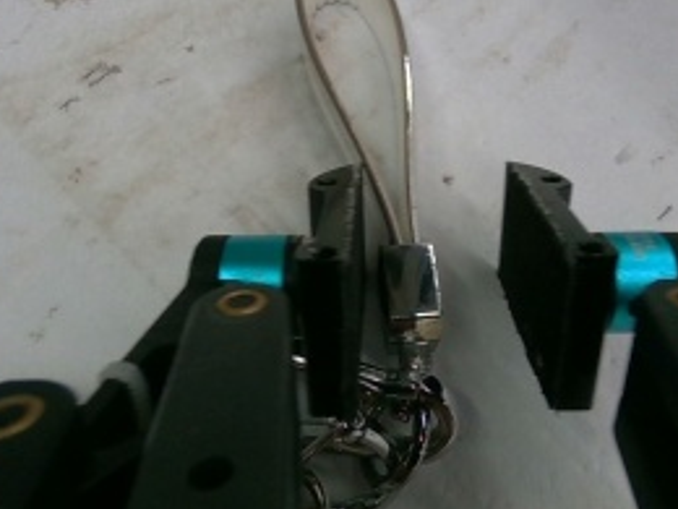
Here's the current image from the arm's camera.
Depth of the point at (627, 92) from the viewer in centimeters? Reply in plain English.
Roughly 11.7 cm.
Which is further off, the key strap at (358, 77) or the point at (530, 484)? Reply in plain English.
The farther one is the key strap at (358, 77).
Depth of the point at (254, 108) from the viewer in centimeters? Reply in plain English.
Estimated at 12.1 cm.
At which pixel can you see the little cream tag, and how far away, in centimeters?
I can't tell, because I don't see any little cream tag.
